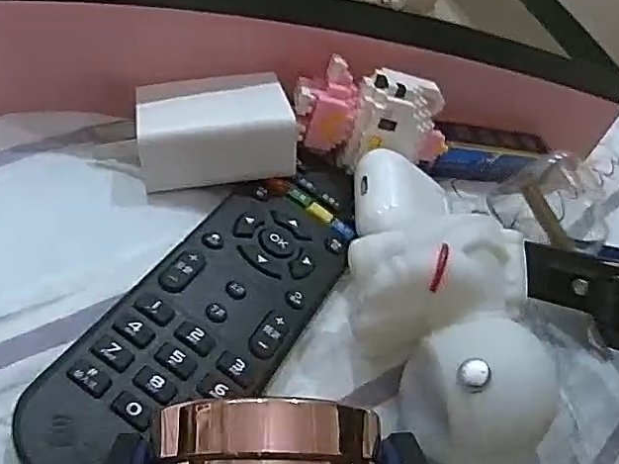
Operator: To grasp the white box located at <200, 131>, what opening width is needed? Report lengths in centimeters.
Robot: approximately 4.9 centimeters
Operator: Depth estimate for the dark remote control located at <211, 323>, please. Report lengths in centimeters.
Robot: approximately 15.7 centimeters
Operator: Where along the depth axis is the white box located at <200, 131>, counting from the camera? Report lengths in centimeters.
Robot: approximately 18.0 centimeters
